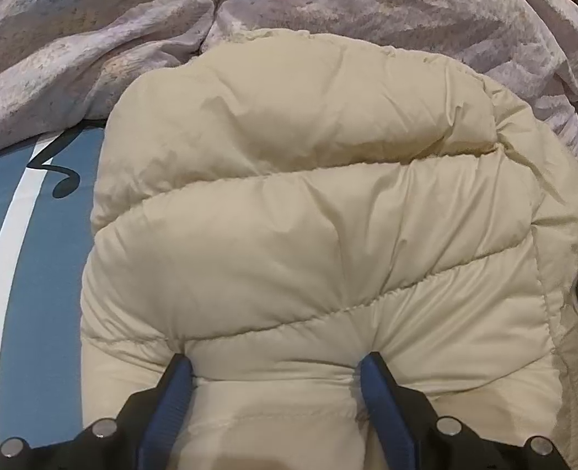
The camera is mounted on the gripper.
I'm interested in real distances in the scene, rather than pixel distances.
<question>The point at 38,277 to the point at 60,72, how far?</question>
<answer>Around 179 mm.</answer>
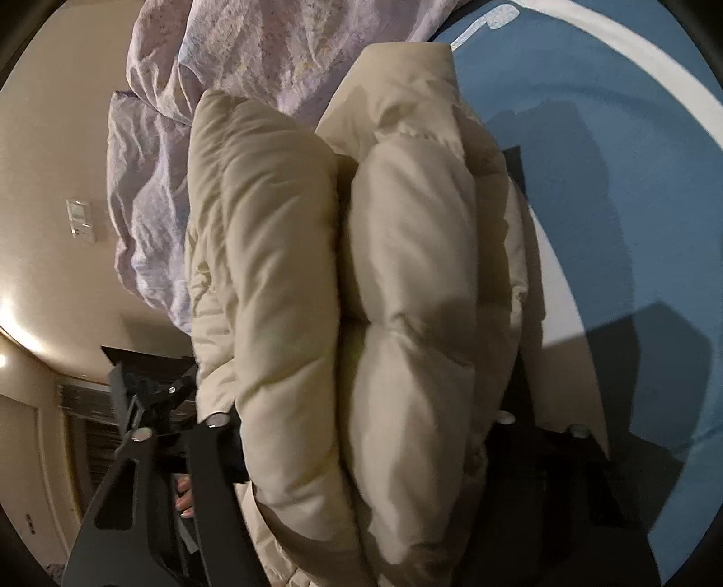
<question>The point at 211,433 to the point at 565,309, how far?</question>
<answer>Around 128 mm.</answer>
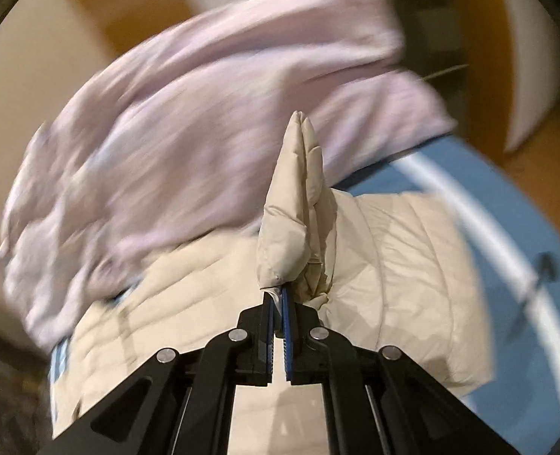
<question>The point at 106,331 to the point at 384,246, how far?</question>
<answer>Around 439 mm.</answer>
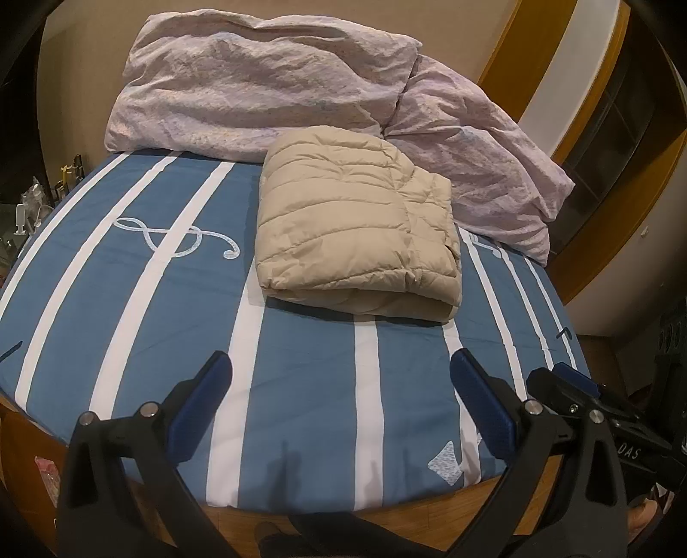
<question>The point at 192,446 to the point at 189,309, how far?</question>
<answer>Around 222 mm.</answer>
